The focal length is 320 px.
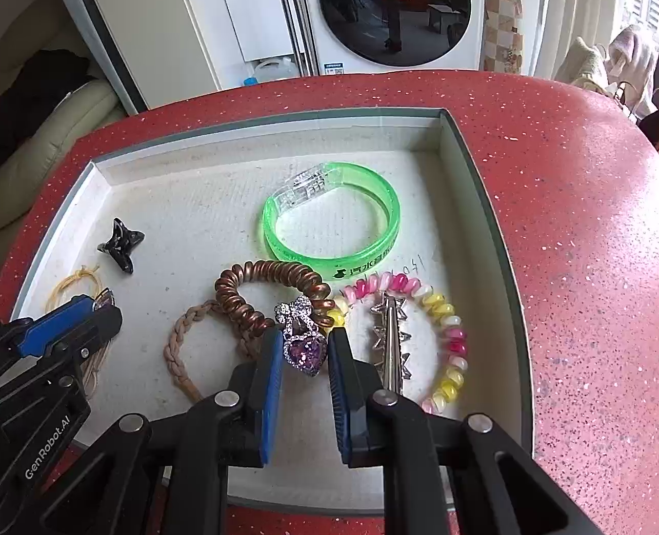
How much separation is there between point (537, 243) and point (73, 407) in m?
0.249

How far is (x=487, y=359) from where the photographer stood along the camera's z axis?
0.124 meters

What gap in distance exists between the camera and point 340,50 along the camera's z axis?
2.949 feet

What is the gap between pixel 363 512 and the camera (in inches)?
3.22

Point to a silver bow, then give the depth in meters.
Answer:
(306, 348), 0.125 meters

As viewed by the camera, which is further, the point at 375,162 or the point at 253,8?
the point at 253,8

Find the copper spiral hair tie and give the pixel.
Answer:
[271,289]

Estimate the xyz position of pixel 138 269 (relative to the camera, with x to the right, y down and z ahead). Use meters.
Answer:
(-0.124, 0.002, 0.179)

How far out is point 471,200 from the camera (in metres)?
0.154

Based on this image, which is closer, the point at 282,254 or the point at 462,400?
the point at 462,400

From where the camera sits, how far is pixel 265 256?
0.172 metres

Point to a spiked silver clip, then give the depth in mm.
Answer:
(391, 346), 132 mm

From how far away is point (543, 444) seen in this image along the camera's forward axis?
107 mm

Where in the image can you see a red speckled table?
(594, 269)

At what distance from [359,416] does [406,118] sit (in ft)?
0.596

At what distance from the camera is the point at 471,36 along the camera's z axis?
79.8 cm

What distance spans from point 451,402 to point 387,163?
0.500 feet

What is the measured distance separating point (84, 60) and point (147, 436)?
1362 mm

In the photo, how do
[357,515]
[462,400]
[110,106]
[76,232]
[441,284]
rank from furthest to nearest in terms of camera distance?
[110,106], [76,232], [441,284], [462,400], [357,515]

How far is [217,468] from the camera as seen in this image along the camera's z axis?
54 millimetres

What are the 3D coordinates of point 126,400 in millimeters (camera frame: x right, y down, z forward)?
(-109, 74, 135)
